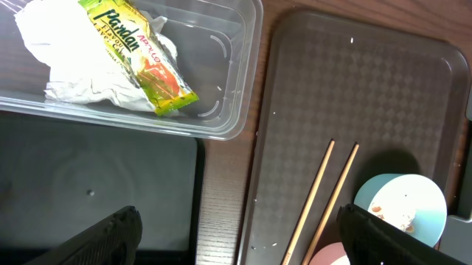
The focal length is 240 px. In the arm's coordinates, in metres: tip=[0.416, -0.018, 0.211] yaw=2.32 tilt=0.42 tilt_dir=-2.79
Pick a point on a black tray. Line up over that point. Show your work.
Black tray: at (367, 82)
Spot straight below the gripper: (208, 148)
Error right in the picture ≈ 0.220 m
Error up in the picture ≈ 0.091 m
Picture right, in the arm's axes = (cos(yaw), sin(yaw)) = (cos(2.32), sin(2.32)) = (-0.681, 0.732)
Picture up, in the arm's axes = (-sin(yaw), cos(yaw)) = (-0.732, -0.681)
Move = error right × picture right + error up × picture up = 0.220 × (-0.681, 0.732) + 0.091 × (-0.732, -0.681) = (-0.216, 0.099) m
Target = tip + move = (0.416, -0.018) + (-0.216, 0.099) = (0.200, 0.081) m
Distance to move = √((-0.216)² + 0.099²) = 0.238 m
Lined up already (within 0.02 m)? 0.238 ≥ 0.02, so no
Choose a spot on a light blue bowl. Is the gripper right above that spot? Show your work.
Light blue bowl: at (411, 185)
Spot straight below the gripper: (208, 148)
Error right in the picture ≈ 0.277 m
Error up in the picture ≈ -0.052 m
Picture right, in the arm's axes = (cos(yaw), sin(yaw)) = (cos(2.32), sin(2.32)) = (-0.681, 0.732)
Picture up, in the arm's axes = (-sin(yaw), cos(yaw)) = (-0.732, -0.681)
Move = error right × picture right + error up × picture up = 0.277 × (-0.681, 0.732) + (-0.052) × (-0.732, -0.681) = (-0.151, 0.238) m
Target = tip + move = (0.416, -0.018) + (-0.151, 0.238) = (0.265, 0.220) m
Distance to move = √((-0.151)² + 0.238²) = 0.282 m
Lined up (within 0.02 m)? 0.282 ≥ 0.02, so no
